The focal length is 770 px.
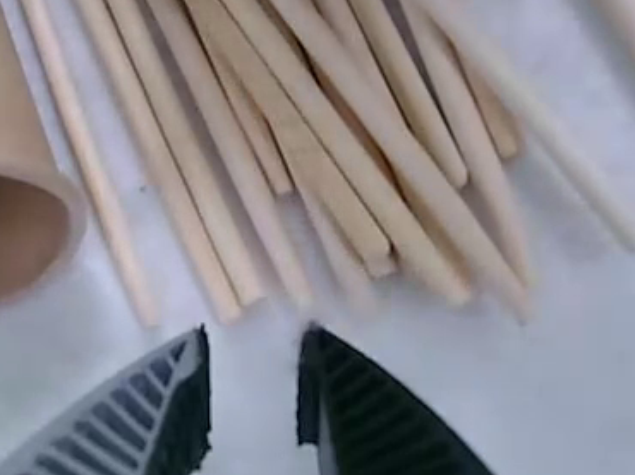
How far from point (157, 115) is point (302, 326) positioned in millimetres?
53

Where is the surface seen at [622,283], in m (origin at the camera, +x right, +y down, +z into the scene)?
(0.051, 0.008, 0.137)

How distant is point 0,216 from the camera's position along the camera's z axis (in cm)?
14.3

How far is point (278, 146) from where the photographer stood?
0.152 metres

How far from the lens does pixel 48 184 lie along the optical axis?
11.0 centimetres

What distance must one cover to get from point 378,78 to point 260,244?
1.55 inches

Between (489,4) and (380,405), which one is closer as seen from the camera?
(380,405)

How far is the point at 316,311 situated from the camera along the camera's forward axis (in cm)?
14.9

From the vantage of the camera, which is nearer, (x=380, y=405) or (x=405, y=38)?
(x=380, y=405)

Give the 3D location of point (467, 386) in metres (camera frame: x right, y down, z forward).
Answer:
(0.026, 0.026, 0.141)

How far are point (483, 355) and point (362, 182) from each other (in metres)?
0.037

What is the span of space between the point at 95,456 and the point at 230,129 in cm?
7.4

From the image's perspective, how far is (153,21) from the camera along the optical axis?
0.162 m

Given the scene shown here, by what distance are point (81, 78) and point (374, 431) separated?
104 mm

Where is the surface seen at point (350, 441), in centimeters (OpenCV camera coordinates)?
(0.4, 2.7, 10.4)

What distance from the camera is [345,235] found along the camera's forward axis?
0.477 feet

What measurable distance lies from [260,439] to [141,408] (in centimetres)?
4.4

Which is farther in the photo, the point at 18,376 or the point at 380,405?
the point at 18,376

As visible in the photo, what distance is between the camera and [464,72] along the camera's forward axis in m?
0.143

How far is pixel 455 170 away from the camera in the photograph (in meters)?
0.141

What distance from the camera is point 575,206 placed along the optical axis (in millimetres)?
140
